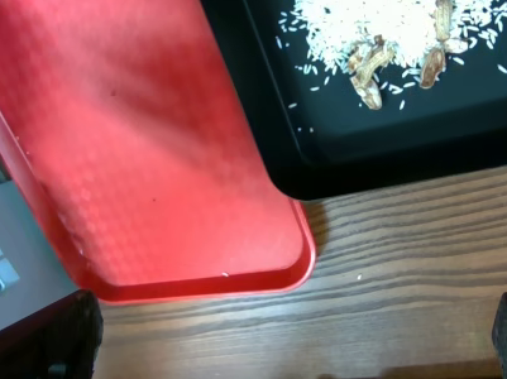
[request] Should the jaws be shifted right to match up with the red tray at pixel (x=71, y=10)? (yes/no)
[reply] No.
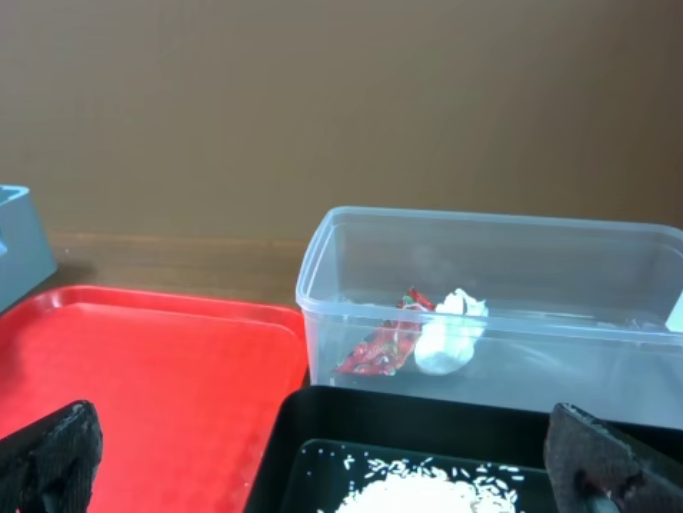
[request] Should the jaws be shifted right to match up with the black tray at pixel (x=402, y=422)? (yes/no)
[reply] Yes.
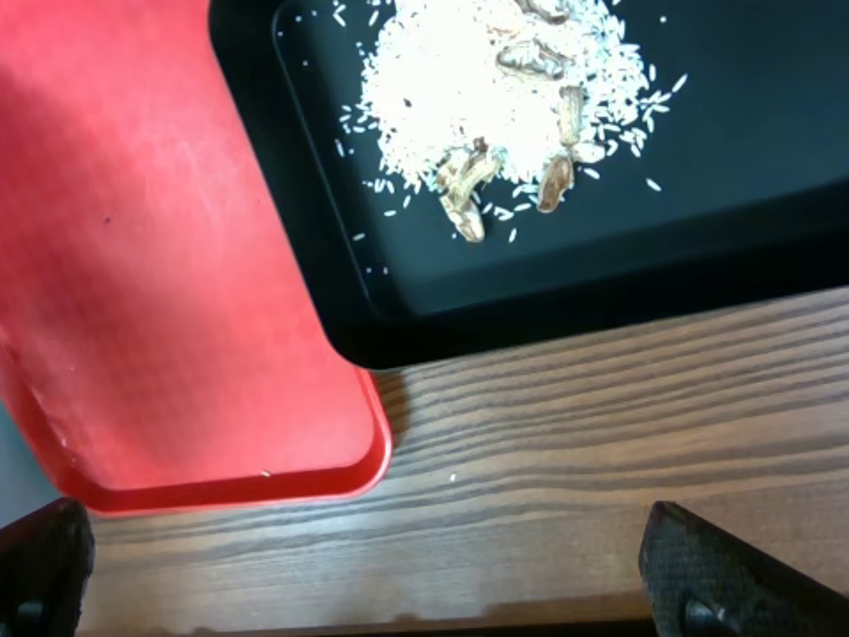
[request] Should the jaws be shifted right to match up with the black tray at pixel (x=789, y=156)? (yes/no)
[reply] Yes.
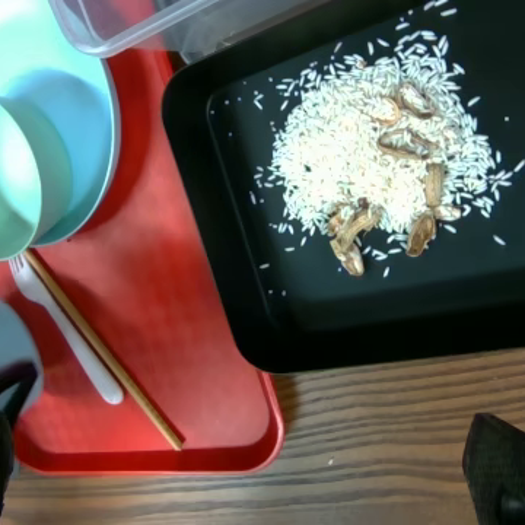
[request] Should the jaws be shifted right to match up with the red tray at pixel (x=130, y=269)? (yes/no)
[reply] No.
